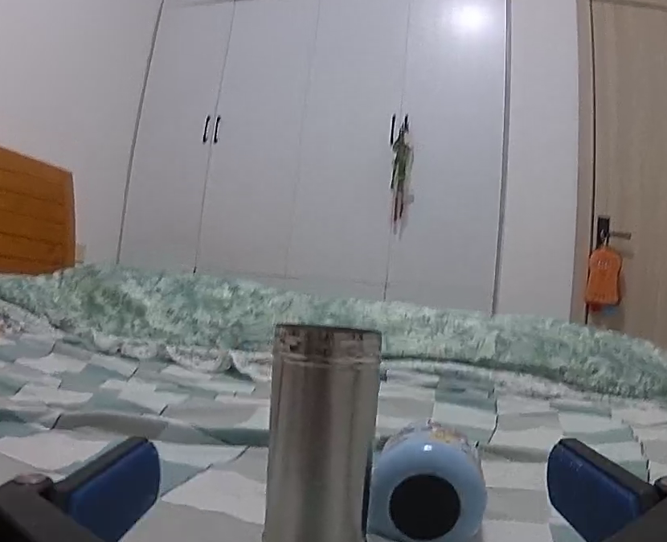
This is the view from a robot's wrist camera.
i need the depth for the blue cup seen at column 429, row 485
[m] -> 0.36
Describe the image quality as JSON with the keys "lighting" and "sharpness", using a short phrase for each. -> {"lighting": "indoor, fairly dim, with a bright reflection on the wardrobe", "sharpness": "slightly soft"}
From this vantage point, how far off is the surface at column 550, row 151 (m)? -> 2.27
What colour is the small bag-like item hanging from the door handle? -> The item hanging from the door handle is orange.
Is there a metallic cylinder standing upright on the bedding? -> Yes, there is.
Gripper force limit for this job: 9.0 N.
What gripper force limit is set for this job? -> 9.0 N
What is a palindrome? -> A palindrome is a word or phrase that reads the same forwards and backwards, such as "level".
